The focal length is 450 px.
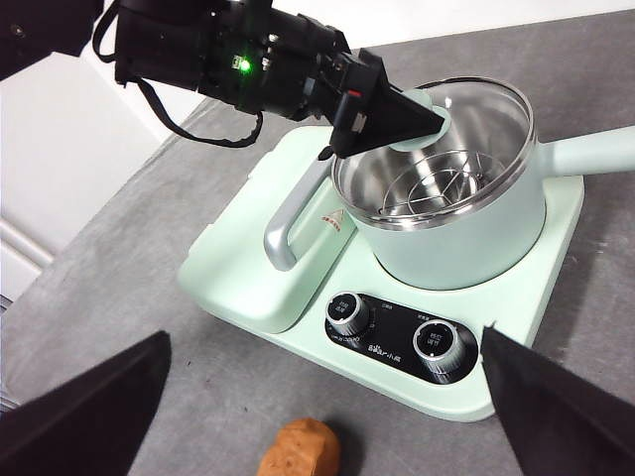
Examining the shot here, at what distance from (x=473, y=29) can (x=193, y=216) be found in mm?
535

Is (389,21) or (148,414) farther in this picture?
(389,21)

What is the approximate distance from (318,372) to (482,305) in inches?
6.88

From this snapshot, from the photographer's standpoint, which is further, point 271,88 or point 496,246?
point 496,246

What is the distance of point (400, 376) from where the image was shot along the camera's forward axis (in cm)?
33.5

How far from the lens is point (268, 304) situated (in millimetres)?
398

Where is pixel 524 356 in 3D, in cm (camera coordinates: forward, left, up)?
(10.2, -4.5, -2.7)

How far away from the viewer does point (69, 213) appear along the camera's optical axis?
4.841 feet

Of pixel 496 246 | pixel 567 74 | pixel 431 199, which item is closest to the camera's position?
pixel 496 246

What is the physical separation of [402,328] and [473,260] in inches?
3.07

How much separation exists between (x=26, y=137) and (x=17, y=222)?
25.9cm

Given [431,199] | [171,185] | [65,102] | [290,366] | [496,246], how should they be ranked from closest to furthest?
1. [496,246]
2. [431,199]
3. [290,366]
4. [171,185]
5. [65,102]

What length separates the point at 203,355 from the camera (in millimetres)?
515

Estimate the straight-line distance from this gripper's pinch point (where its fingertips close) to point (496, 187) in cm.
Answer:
21.5

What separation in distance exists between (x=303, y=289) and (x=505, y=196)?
191 mm

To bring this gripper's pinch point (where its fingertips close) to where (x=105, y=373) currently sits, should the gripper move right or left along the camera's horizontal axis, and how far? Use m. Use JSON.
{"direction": "left", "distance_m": 0.048}

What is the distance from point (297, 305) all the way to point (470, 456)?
0.594 feet

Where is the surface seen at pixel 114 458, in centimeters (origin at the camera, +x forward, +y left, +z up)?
(9.6, 4.5, -4.8)

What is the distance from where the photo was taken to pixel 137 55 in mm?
268

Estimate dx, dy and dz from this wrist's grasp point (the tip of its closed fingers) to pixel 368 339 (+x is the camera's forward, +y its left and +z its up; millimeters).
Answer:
(242, -34, -54)

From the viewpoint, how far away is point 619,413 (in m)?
0.08

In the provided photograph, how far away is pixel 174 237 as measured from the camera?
70.7 centimetres

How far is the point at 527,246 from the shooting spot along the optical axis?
0.35 m

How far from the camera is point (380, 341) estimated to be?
0.36 meters

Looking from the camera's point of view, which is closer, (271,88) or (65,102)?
(271,88)

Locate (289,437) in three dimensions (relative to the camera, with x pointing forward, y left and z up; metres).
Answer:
(0.353, 0.028, -0.158)

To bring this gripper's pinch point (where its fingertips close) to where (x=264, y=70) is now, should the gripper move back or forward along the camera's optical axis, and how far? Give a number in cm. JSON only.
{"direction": "forward", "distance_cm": 16.5}
